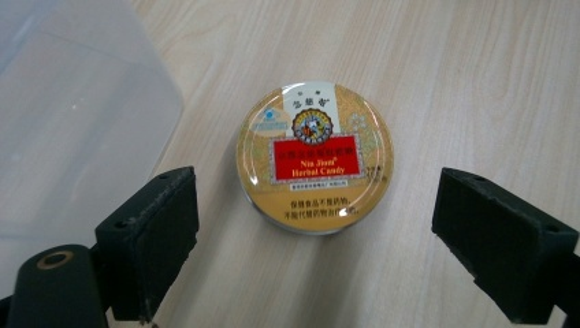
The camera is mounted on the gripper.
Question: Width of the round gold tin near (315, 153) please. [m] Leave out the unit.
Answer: 0.068

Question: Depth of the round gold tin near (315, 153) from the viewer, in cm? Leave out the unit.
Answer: 13.2

